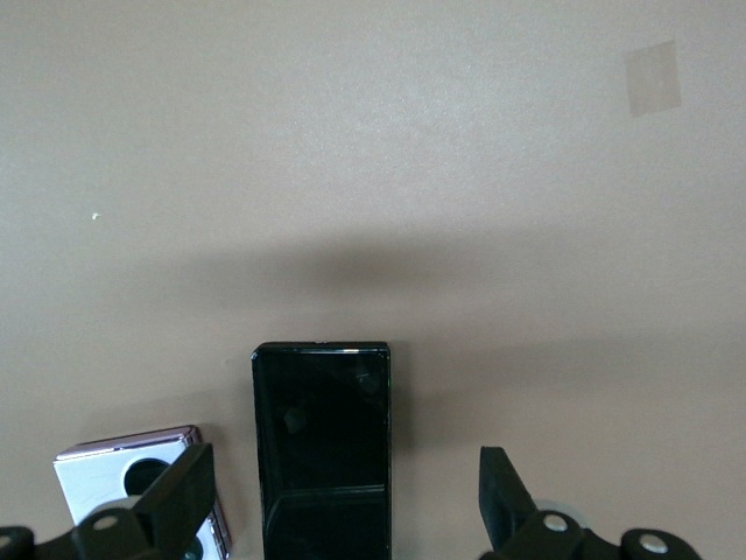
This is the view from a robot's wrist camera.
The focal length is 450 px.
Q: How far is it, along the gripper's heading, from the fingertips to the longer black slab phone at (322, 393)? (Unit: centimeters) Format: JSON
A: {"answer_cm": 6.6}
Q: Which direction and how far sideways to align the fingertips with the longer black slab phone? (Unit: centimeters) Format: JSON Positive means left.
A: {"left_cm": 1.7}
